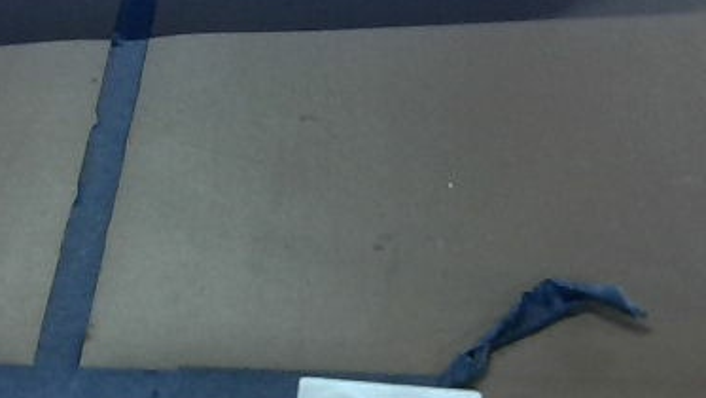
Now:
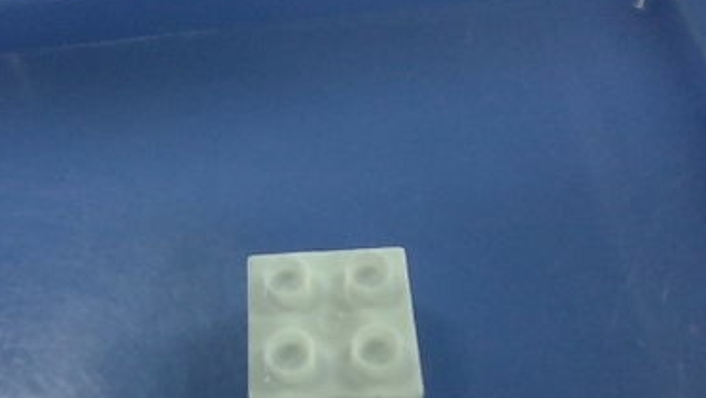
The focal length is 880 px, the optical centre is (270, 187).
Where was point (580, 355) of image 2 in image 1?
out of view
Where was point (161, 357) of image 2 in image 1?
out of view
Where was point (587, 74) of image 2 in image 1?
out of view
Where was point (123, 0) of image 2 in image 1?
out of view
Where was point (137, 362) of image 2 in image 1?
out of view
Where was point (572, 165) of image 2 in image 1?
out of view
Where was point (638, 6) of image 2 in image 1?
out of view
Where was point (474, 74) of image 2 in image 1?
out of view
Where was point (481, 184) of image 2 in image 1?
out of view
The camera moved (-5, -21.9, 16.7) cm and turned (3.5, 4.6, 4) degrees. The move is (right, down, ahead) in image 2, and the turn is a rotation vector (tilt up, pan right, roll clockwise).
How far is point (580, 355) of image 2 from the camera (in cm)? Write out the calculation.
Match in image 1: out of view, so can't triangulate
Depth by eye ≈ 18.1 cm
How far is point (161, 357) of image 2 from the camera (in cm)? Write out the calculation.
Match in image 1: out of view, so can't triangulate
Depth by eye ≈ 18.8 cm
